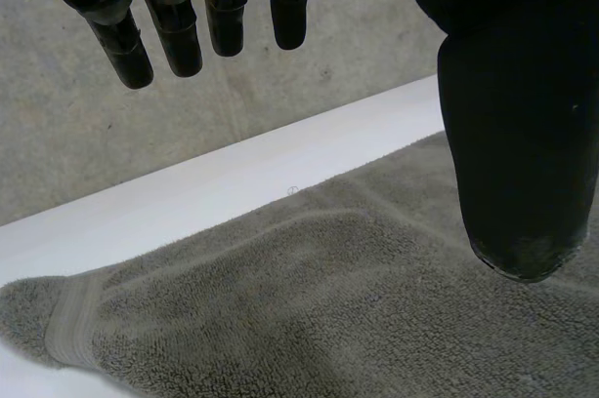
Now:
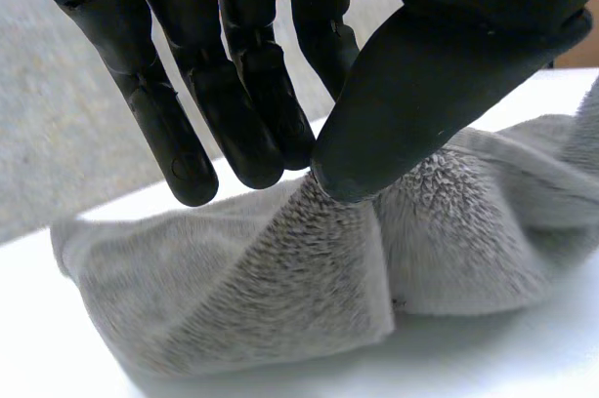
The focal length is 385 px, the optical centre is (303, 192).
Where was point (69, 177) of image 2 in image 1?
[143, 142]
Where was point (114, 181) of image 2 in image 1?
[178, 148]
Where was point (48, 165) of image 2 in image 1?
[126, 131]
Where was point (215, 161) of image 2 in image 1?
[264, 134]
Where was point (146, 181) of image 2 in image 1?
[204, 149]
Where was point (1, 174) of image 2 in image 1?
[91, 137]
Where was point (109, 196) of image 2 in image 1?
[174, 160]
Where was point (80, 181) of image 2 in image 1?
[151, 146]
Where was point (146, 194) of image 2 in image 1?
[203, 160]
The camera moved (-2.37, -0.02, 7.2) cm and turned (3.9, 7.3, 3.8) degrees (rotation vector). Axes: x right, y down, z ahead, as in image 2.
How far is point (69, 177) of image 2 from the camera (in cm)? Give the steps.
Same point in image 1: (143, 142)
Lens distortion: small
Without the rotation = (143, 142) rotated by (-3.9, -7.3, -3.8) degrees = (81, 179)
Disparity in x = 81 - 69 = 12 px
Pixels from centre = 81 - 303 = -222 px
Depth = (focal length × move right - pixels from centre × move ahead) / disparity = (385 × (-2.37) - (-222) × 7.2) / 12 = (-912.45 - (-1598.4)) / 12 = 685.95 / 12 = 57.2 cm
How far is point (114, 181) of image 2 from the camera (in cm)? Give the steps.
Same point in image 1: (178, 148)
Lens distortion: small
Without the rotation = (178, 148) rotated by (-3.9, -7.3, -3.8) degrees = (120, 183)
Disparity in x = 120 - 114 = 6 px, too small to triangulate
Estimated depth ≈ 60.5 cm
